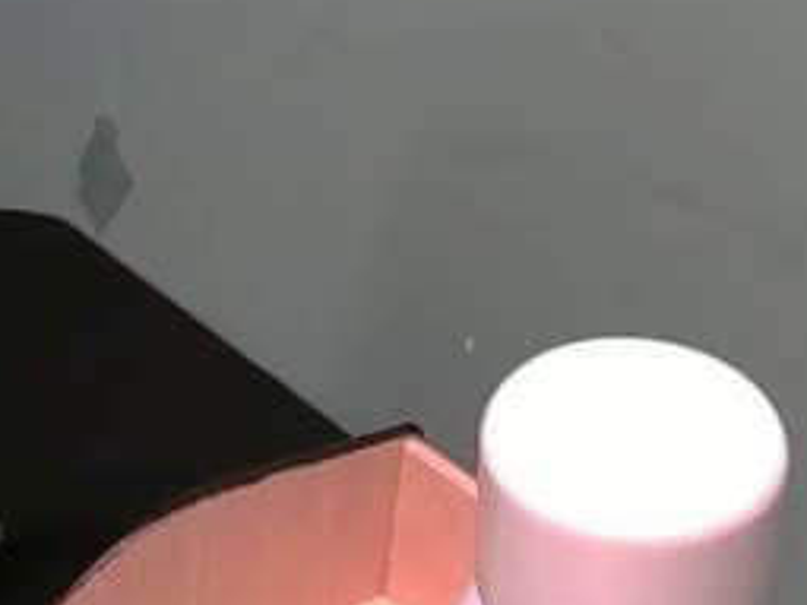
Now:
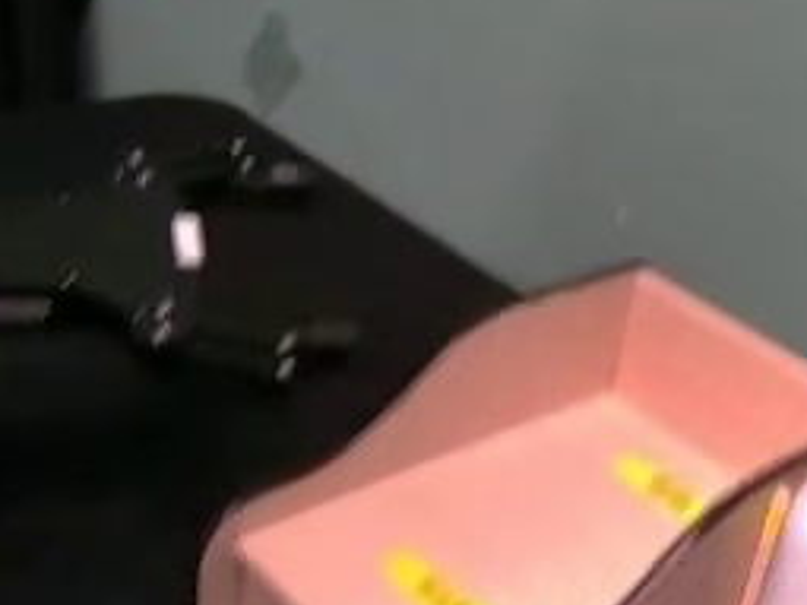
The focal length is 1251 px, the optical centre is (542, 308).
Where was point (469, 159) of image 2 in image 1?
[303, 282]
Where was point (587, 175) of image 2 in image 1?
[425, 301]
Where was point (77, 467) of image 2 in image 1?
out of view
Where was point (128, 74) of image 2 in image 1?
out of view
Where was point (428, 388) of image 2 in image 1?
out of view
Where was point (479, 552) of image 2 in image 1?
out of view
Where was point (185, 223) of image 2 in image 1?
out of view
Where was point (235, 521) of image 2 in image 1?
out of view
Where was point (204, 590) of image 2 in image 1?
out of view
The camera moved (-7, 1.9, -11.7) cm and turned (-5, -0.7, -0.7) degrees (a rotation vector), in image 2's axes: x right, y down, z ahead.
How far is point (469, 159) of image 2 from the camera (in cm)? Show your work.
In image 1: (303, 282)
Lens distortion: small
Without the rotation = (303, 282) rotated by (5, 0.7, 0.7) degrees = (318, 170)
Shift in x = 318 − 469 = -151 px
Pixels from centre = 318 − 542 = -224 px
Depth = (focal length × move right − pixels from centre × move ahead) / shift = (1251 × (-7) − (-224) × (-11.7)) / (-151) = (-8757 − 2620.8) / (-151) = -11377.8 / (-151) = 75.3 cm
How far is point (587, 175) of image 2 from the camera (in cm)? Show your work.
In image 1: (425, 301)
Lens distortion: small
Without the rotation = (425, 301) rotated by (5, 0.7, 0.7) degrees = (441, 190)
Shift in x = 441 − 587 = -146 px
Pixels from centre = 441 − 542 = -101 px
Depth = (focal length × move right − pixels from centre × move ahead) / shift = (1251 × (-7) − (-101) × (-11.7)) / (-146) = (-8757 − 1181.7) / (-146) = -9938.7 / (-146) = 68.1 cm
